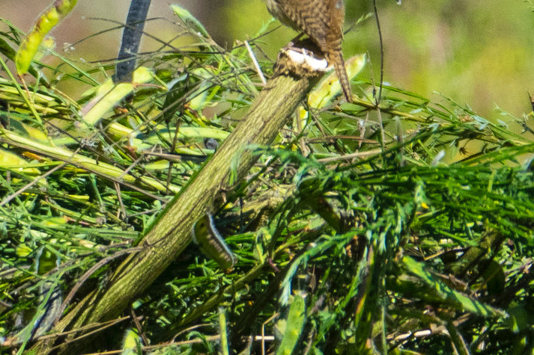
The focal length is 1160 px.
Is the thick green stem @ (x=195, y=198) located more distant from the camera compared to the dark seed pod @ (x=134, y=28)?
No
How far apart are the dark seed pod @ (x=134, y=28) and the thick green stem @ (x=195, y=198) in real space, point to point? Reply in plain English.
111 mm
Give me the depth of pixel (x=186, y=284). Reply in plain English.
About 479 mm.
